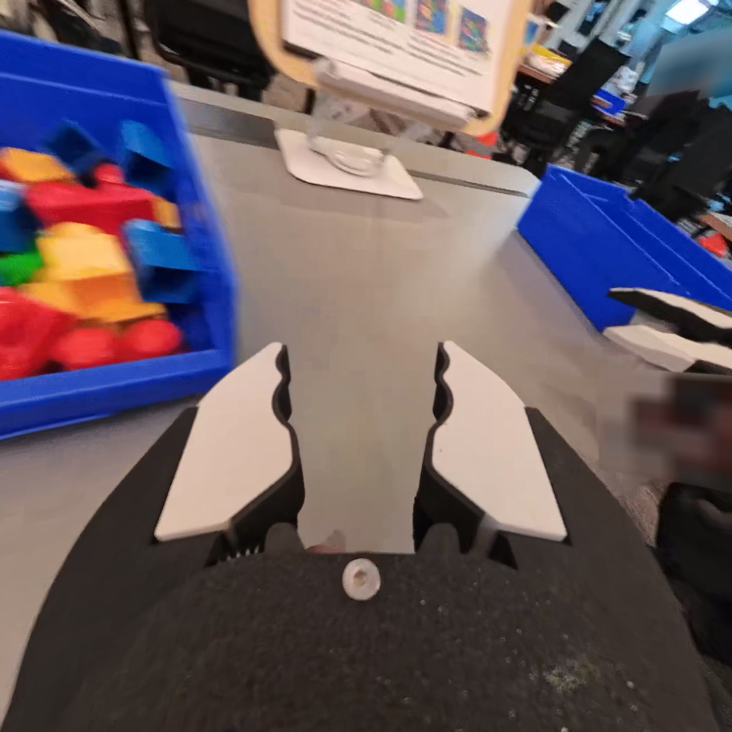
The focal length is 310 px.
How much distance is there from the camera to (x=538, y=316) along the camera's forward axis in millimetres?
418

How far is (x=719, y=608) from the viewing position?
21.4 cm

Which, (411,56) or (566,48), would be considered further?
(566,48)

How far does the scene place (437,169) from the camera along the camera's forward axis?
0.635 m

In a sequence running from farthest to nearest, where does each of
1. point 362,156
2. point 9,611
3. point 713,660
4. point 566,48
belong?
point 566,48 > point 362,156 > point 713,660 > point 9,611

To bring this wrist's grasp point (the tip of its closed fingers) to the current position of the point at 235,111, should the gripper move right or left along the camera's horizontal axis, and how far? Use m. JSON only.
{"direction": "left", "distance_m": 0.215}

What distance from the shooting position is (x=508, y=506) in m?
0.064

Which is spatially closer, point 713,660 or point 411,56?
point 713,660

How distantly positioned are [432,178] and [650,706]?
70.0 cm

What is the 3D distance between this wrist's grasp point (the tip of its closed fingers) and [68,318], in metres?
0.177

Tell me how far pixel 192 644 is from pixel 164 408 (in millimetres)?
198

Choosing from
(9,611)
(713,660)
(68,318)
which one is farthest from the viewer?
(713,660)

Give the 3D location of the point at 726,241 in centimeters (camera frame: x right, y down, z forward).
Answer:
(153.5, -52.9, 130.6)

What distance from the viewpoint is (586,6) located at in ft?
14.510

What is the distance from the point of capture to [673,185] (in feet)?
5.324

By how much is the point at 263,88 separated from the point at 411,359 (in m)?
1.811

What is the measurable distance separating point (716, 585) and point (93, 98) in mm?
623

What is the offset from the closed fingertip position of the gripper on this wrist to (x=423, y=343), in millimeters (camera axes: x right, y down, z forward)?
(61, -14, 176)

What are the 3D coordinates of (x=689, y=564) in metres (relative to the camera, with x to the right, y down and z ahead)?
(0.249, 0.153, 0.236)

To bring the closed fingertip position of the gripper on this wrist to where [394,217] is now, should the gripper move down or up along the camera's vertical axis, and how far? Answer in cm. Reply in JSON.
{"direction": "up", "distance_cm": 21.3}

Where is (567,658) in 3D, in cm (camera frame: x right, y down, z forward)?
(2.7, 3.9, 4.1)

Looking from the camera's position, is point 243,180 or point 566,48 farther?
point 566,48

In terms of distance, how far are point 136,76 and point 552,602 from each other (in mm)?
427

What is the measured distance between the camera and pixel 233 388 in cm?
9.7

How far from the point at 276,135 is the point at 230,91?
7.414 feet

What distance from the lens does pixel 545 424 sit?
0.084 meters

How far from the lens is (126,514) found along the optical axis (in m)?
0.062
